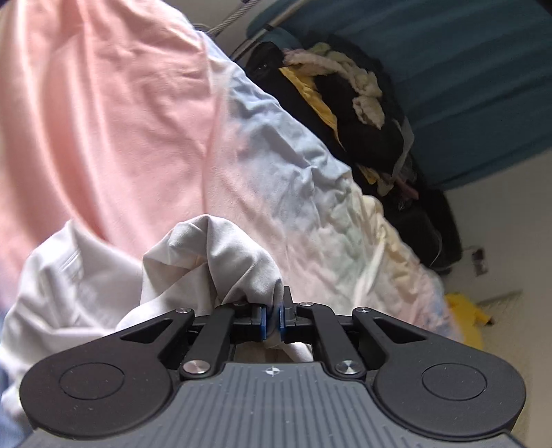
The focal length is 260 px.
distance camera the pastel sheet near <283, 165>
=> Roughly 30.3 cm
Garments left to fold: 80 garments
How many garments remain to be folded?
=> There are 80 garments left to fold.
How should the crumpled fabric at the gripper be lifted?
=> It should be pinched firmly at a raised fold and lifted slowly so that it does not slip or drag the fabric beneath it.
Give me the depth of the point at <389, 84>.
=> Roughly 107.0 cm
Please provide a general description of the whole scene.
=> A dark gripper is positioned over a crumpled white cloth that rests on a soft surface covered in pink, pale blue and white fabric. Beyond it lies a dark heap of material with some yellow and beige pieces, and the background is blurred.
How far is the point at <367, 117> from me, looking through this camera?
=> Roughly 93.6 cm
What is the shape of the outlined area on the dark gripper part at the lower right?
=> Rounded, roughly oval.
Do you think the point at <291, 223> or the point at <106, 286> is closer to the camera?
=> The point at <106, 286>
